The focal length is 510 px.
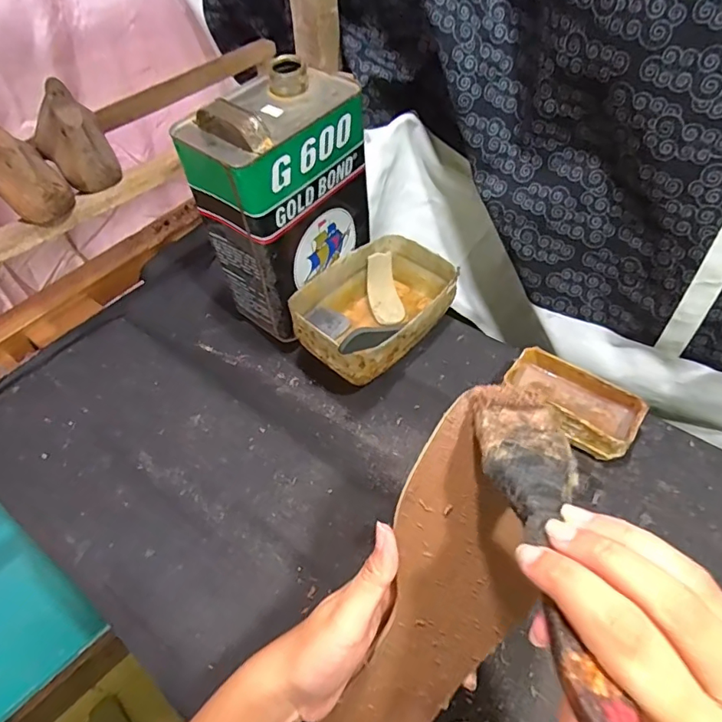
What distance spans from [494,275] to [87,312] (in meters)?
0.592

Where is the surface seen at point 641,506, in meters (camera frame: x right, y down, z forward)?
(0.256, 0.132, 0.468)

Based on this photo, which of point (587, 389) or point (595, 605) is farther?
point (587, 389)

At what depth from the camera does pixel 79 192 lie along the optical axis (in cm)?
51.3

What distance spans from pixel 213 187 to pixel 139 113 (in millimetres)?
267

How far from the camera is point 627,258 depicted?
597 millimetres

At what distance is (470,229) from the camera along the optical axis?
78.8 centimetres

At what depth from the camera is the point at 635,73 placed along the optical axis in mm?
471

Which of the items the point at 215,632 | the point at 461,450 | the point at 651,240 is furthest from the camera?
the point at 651,240

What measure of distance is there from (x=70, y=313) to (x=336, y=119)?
1.410 feet

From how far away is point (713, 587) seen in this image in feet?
0.573

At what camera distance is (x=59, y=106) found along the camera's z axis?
0.497m

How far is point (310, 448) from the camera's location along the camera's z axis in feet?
1.734

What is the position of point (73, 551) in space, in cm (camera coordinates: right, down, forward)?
(-25.9, 17.1, 46.1)

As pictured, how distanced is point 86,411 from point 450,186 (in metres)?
0.570

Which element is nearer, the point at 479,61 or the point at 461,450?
the point at 461,450

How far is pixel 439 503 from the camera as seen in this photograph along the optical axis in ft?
0.874

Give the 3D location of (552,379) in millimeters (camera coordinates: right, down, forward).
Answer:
(200, 20, 537)

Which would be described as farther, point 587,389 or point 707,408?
point 707,408

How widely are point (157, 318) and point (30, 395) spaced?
0.165 metres

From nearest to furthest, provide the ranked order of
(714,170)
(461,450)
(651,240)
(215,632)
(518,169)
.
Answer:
1. (461,450)
2. (215,632)
3. (714,170)
4. (651,240)
5. (518,169)

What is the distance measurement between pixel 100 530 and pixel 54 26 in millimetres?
838

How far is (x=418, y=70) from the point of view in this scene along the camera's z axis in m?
0.665
